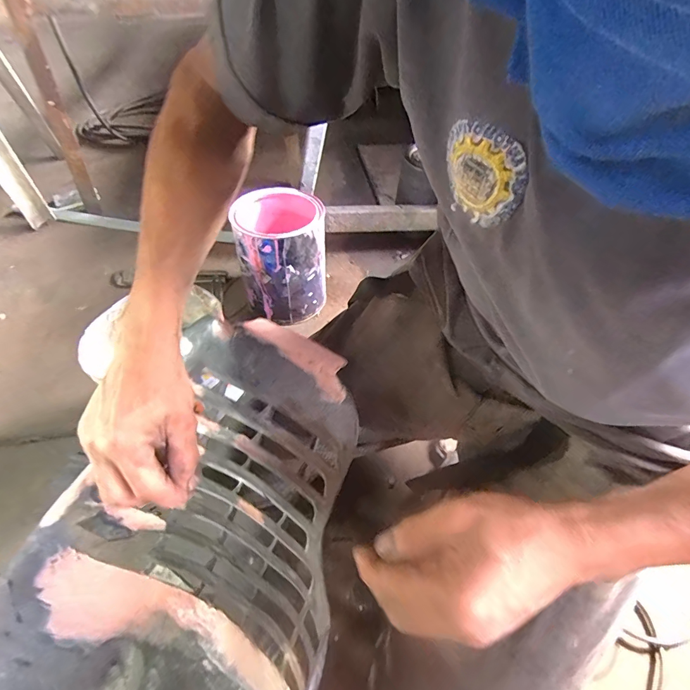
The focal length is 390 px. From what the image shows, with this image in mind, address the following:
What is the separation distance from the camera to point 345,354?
43.0 centimetres

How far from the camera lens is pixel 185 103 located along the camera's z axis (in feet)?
1.004

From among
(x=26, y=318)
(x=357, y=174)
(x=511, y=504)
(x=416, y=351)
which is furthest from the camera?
(x=357, y=174)

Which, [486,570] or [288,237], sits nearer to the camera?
[486,570]

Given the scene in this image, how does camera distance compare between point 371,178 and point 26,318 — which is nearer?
point 26,318

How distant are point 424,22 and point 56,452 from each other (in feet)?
2.252

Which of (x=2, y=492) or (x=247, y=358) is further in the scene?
(x=2, y=492)

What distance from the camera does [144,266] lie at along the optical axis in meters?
0.299

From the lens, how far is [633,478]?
11.72 inches

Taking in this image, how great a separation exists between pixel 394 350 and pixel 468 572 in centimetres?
23.1

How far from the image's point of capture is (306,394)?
1.124ft

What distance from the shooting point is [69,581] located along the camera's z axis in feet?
1.220

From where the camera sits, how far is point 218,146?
32.3cm

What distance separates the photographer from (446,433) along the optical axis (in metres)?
0.390

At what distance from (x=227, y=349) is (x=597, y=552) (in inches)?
12.50

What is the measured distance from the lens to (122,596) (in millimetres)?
392

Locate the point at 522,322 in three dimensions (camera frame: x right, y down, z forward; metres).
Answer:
(0.116, -0.015, 0.253)

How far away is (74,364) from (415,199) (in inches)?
29.90

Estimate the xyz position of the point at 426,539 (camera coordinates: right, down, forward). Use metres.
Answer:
(0.050, 0.120, 0.241)

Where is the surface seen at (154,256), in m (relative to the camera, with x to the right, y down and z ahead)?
(-0.146, -0.068, 0.298)

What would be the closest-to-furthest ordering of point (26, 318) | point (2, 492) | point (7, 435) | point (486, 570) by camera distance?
point (486, 570), point (2, 492), point (7, 435), point (26, 318)

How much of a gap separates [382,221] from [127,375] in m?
0.698

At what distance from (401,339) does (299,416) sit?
133 millimetres
